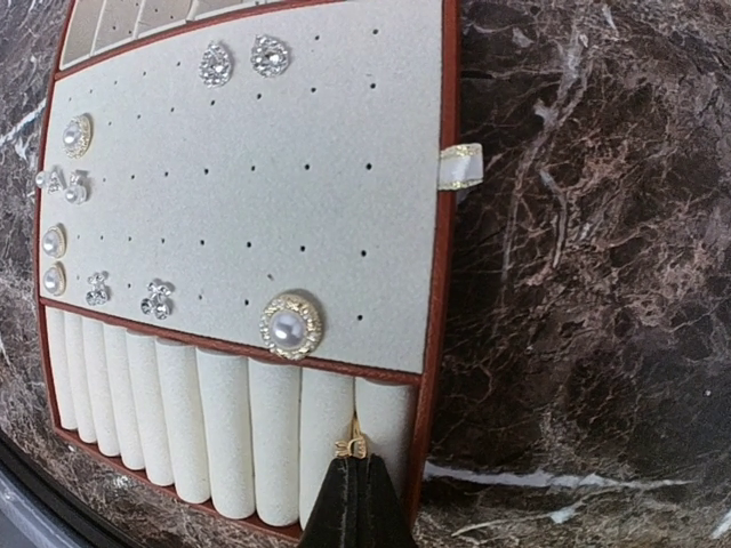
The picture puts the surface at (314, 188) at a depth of 0.086 m.
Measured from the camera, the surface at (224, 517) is 0.105 m away.
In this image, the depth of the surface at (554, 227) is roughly 0.094 m.
